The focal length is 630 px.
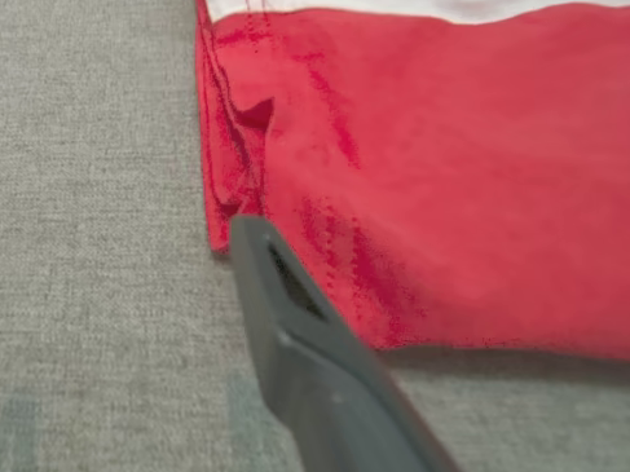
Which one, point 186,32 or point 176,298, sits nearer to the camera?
point 176,298

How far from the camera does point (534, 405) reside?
0.149m

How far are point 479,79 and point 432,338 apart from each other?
86 mm

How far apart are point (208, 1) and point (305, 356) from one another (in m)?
0.145

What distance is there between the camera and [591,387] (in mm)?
154

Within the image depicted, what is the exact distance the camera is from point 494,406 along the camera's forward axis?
0.482 feet

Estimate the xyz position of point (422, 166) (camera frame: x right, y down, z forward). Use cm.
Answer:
(2.5, -1.8, 16.9)

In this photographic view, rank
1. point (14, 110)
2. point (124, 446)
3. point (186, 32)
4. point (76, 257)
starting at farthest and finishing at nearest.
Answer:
1. point (186, 32)
2. point (14, 110)
3. point (76, 257)
4. point (124, 446)

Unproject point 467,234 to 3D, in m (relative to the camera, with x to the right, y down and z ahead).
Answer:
(0.031, -0.001, 0.150)

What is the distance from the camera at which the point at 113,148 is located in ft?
0.557

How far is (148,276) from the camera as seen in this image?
0.483 feet

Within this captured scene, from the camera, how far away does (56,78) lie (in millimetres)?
185

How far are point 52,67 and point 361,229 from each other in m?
0.112

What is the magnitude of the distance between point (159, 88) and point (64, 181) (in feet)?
0.153

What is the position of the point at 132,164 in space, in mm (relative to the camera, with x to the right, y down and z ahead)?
(-48, -19, 167)

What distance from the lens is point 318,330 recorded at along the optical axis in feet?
0.276

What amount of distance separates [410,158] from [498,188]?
0.021 m

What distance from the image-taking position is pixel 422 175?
6.55 inches

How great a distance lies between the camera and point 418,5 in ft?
0.687

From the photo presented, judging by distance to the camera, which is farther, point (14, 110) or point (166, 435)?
point (14, 110)

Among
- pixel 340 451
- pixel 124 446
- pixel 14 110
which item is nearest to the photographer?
pixel 340 451

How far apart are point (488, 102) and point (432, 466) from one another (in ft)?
0.452

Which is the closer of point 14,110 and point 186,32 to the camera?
point 14,110
